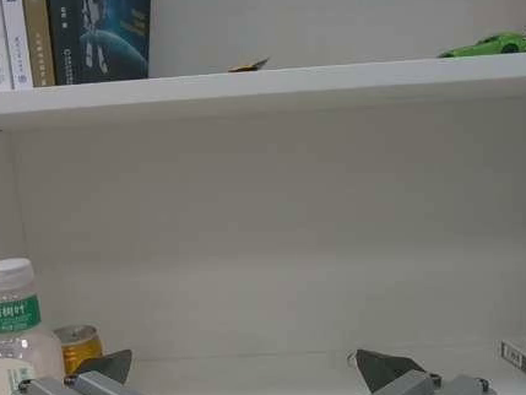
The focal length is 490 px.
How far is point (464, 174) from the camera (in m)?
0.617
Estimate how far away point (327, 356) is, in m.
0.659
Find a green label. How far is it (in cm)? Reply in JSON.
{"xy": [10, 315], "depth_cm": 41.1}
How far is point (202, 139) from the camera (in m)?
0.620
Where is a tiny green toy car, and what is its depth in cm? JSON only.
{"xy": [508, 42], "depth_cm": 40.4}
